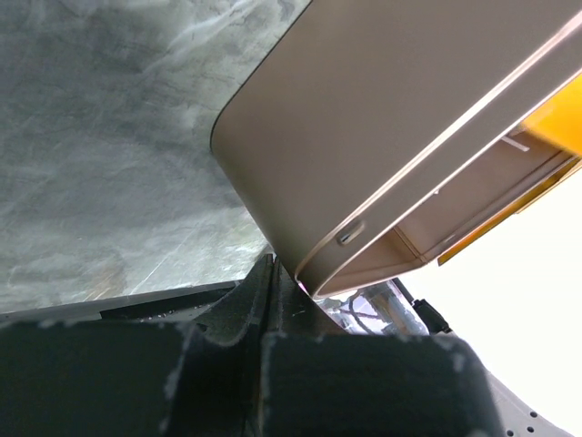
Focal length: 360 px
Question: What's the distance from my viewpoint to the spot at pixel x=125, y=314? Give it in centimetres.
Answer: 19.3

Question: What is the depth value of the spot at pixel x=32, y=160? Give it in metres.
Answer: 0.087

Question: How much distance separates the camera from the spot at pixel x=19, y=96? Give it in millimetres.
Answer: 74

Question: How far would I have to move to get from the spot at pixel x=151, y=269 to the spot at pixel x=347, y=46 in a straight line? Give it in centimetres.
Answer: 12.9

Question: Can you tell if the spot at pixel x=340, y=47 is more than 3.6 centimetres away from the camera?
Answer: yes

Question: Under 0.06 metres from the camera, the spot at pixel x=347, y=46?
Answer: no

